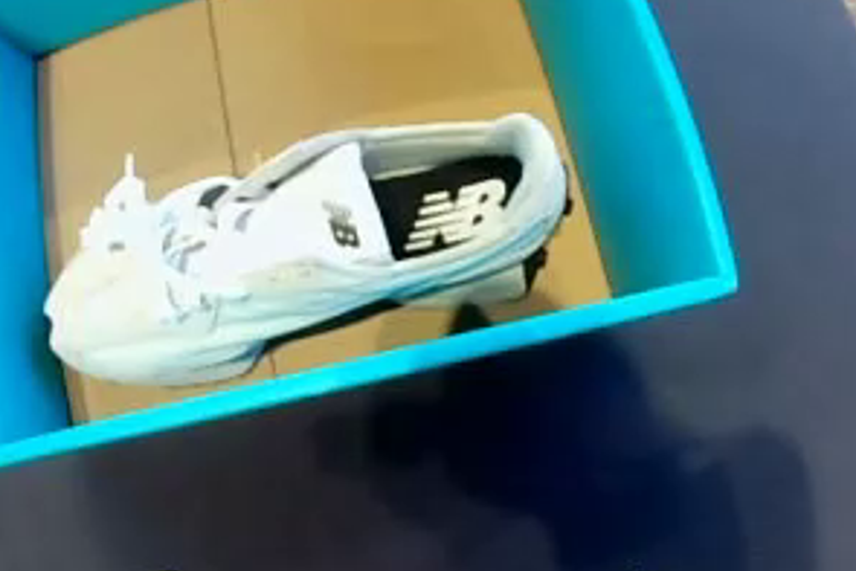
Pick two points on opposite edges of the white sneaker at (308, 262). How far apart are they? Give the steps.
True size ≈ 8.3 cm
Endpoints: (288, 149), (320, 326)
Apparent size = sqrt((320 - 288)^2 + (326 - 149)^2) = 180 px
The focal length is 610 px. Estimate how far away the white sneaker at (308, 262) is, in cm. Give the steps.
Distance from the camera = focal length * true size / apparent size = 610 * 8.3 / 180 = 28.1 cm
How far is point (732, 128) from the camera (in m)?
0.36
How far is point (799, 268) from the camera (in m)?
0.36
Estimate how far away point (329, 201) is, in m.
0.25
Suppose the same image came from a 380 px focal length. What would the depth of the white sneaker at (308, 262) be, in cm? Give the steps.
Distance from the camera = focal length * true size / apparent size = 380 * 8.3 / 180 = 17.5 cm
